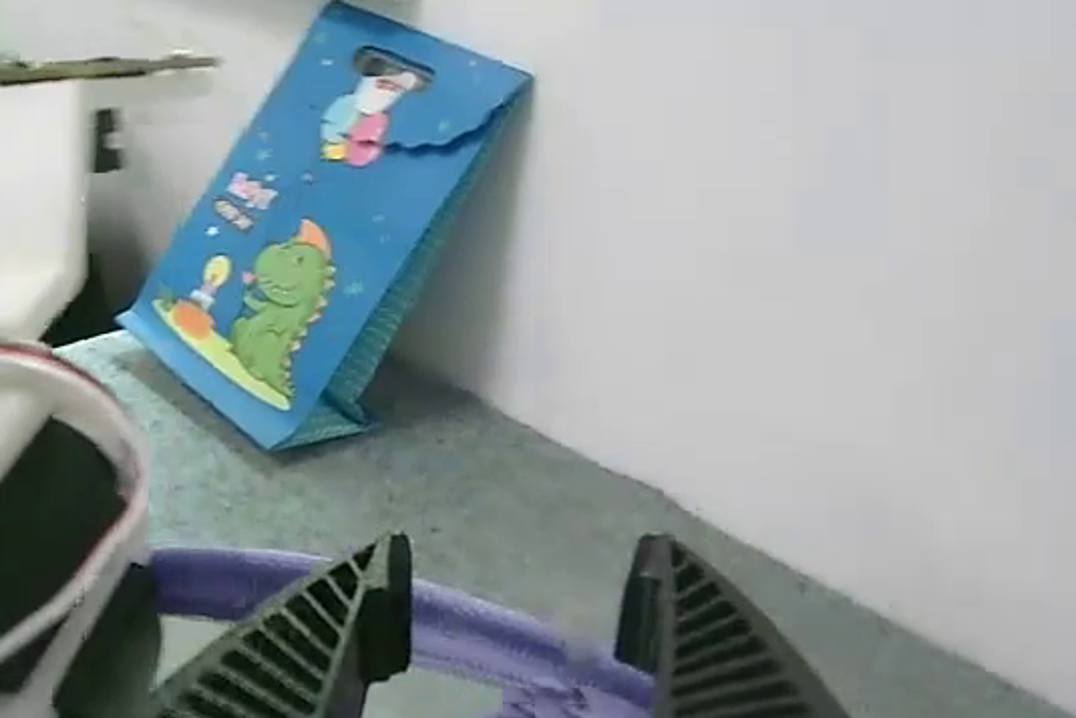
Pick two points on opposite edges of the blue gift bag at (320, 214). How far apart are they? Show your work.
Real size: about 28.7 cm
Edges: (222, 413), (414, 28)
Apparent size = sqrt((414 - 222)^2 + (413 - 28)^2) = 430 px
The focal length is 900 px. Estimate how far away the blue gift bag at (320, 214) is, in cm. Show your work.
Depth = focal length * real size / apparent size = 900 * 28.7 / 430 = 60.1 cm
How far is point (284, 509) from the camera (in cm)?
48.7
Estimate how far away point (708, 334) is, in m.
0.498
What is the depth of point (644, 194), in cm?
50.8
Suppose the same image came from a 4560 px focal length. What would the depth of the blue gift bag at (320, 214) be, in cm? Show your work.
Depth = focal length * real size / apparent size = 4560 * 28.7 / 430 = 304.4 cm
